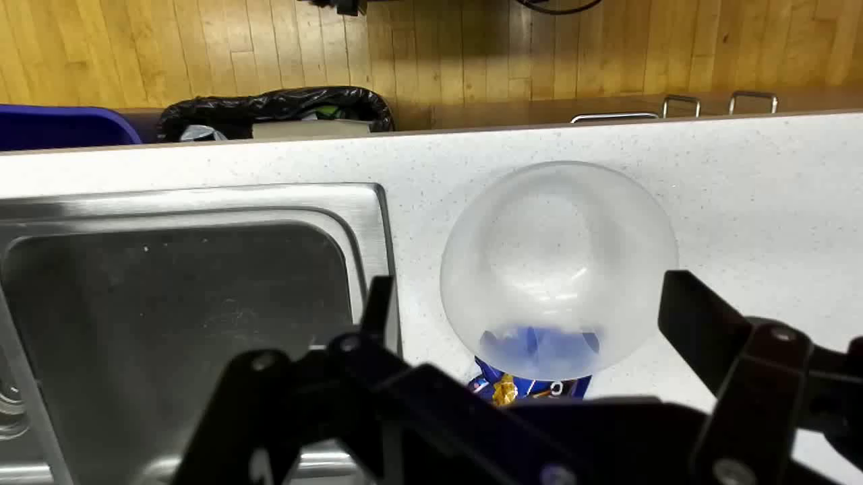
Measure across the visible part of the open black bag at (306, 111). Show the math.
Real span: about 37.1 cm
Endpoints: (159, 119), (389, 107)
Span in the image = sqrt((389 - 159)^2 + (119 - 107)^2) = 230 px
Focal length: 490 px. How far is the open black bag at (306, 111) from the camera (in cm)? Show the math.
Distance = focal length * real span / span in the image = 490 * 37.1 / 230 = 79.0 cm
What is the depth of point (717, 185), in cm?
49.0
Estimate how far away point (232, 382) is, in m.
0.10
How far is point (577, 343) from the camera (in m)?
0.48
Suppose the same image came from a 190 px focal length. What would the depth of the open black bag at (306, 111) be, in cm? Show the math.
Distance = focal length * real span / span in the image = 190 * 37.1 / 230 = 30.6 cm
